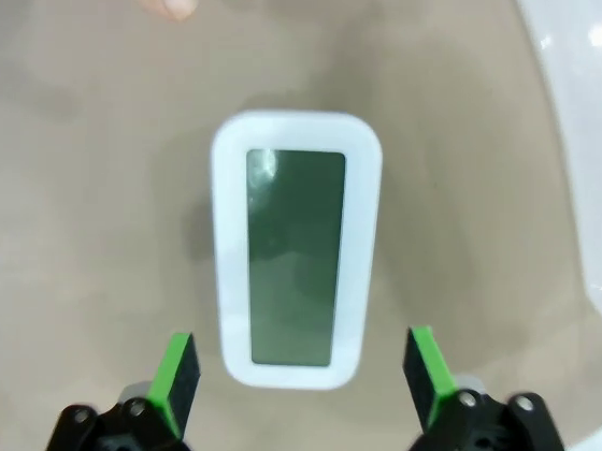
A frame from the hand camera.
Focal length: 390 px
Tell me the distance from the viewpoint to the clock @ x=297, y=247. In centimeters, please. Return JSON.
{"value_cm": 16.9}
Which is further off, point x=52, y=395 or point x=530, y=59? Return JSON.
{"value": "point x=52, y=395"}
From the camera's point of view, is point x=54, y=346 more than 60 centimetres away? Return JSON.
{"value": false}
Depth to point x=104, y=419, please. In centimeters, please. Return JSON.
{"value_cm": 8.8}
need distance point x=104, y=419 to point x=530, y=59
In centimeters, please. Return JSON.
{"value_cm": 25.1}
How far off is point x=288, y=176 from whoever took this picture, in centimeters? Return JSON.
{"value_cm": 15.8}
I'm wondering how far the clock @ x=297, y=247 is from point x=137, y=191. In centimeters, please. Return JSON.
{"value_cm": 10.2}
